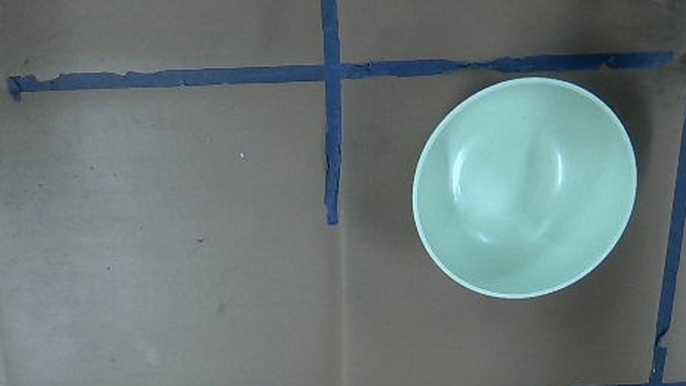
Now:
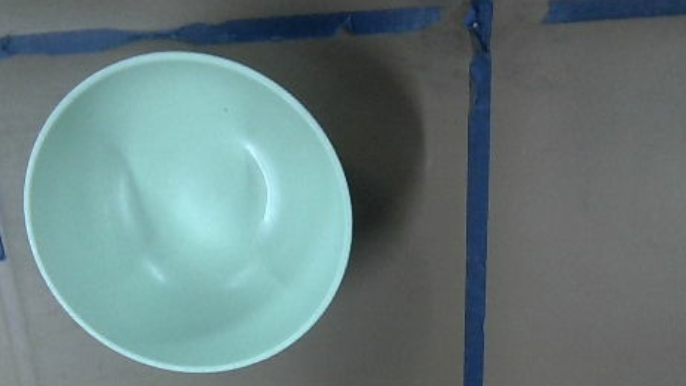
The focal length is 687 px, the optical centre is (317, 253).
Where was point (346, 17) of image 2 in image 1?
[610, 56]
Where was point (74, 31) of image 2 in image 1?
[419, 60]
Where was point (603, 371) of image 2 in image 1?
out of view
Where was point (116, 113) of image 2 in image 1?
[457, 118]
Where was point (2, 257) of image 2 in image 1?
[335, 222]
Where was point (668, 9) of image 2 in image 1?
out of view
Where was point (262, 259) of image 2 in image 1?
[532, 224]
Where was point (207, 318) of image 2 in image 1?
[500, 265]
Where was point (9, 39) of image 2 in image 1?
[372, 64]
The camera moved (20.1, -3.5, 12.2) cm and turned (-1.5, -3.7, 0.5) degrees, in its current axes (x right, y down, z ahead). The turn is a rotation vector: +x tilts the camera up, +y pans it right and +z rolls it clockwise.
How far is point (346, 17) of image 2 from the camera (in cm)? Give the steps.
Match in image 1: (610, 56)
Lens distortion: small
Without the rotation = (610, 56) rotated by (1.5, 3.7, -0.5) degrees = (665, 27)
Disparity in x = 665 − 346 = 319 px
Pixels from centre = 665 − 317 = 348 px
Depth = (focal length × move right − pixels from centre × move ahead) ÷ disparity = (687 × 20.1 − 348 × 12.2) ÷ 319 = (13808.7 − 4245.6) ÷ 319 = 9563.1 ÷ 319 = 30.0 cm
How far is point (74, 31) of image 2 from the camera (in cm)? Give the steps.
Match in image 1: (419, 60)
Lens distortion: small
Without the rotation = (419, 60) rotated by (1.5, 3.7, -0.5) degrees = (464, 37)
Disparity in x = 464 − 74 = 390 px
Pixels from centre = 464 − 317 = 147 px
Depth = (focal length × move right − pixels from centre × move ahead) ÷ disparity = (687 × 20.1 − 147 × 12.2) ÷ 390 = (13808.7 − 1793.4) ÷ 390 = 12015.3 ÷ 390 = 30.8 cm
